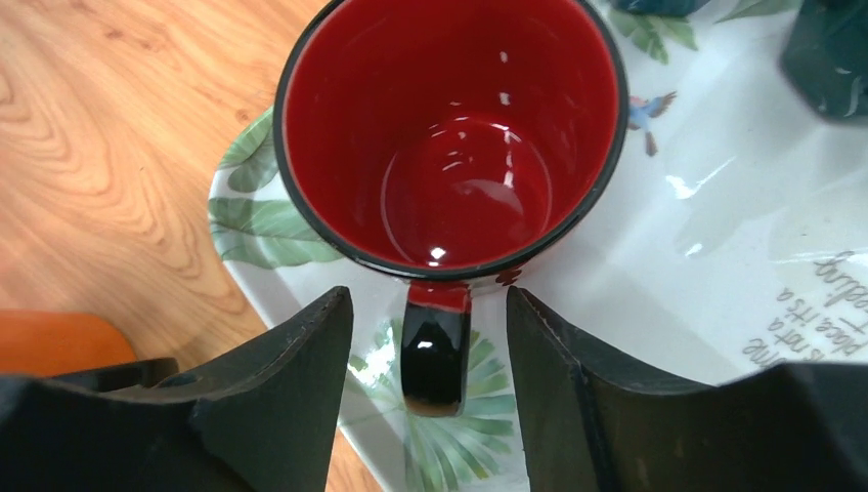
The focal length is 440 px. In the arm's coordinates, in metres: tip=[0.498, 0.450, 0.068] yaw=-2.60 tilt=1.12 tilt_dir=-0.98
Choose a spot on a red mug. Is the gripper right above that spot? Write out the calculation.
Red mug: pixel (450, 123)
Going straight down, the gripper lands at: (412, 296)
Gap right in the image ≈ 0.013 m
Gap up in the image ≈ 0.067 m
Image right, in the arm's axes = (cos(yaw), sin(yaw)) = (cos(-2.60), sin(-2.60)) = (-0.857, -0.516)
Image up, in the arm's axes = (-sin(yaw), cos(yaw)) = (0.516, -0.857)
Move = gap right * image right + gap up * image up = 0.013 * (-0.857, -0.516) + 0.067 * (0.516, -0.857) = (0.023, -0.064) m
Target = tip + move = (0.498, 0.450) + (0.023, -0.064) = (0.521, 0.386) m
Length of the move = sqrt(0.023^2 + (-0.064)^2) = 0.068 m
Lined up (within 0.02 m)? 0.068 >= 0.02, so no
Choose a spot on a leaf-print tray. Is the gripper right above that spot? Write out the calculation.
Leaf-print tray: pixel (665, 236)
Going straight down, the gripper lands at: (412, 296)
Gap right in the image ≈ 0.098 m
Gap up in the image ≈ 0.026 m
Image right, in the arm's axes = (cos(yaw), sin(yaw)) = (cos(-2.60), sin(-2.60)) = (-0.857, -0.516)
Image up, in the arm's axes = (-sin(yaw), cos(yaw)) = (0.516, -0.857)
Move = gap right * image right + gap up * image up = 0.098 * (-0.857, -0.516) + 0.026 * (0.516, -0.857) = (-0.071, -0.073) m
Target = tip + move = (0.498, 0.450) + (-0.071, -0.073) = (0.427, 0.377) m
Length of the move = sqrt((-0.071)^2 + (-0.073)^2) = 0.102 m
Lined up (within 0.02 m)? 0.102 >= 0.02, so no
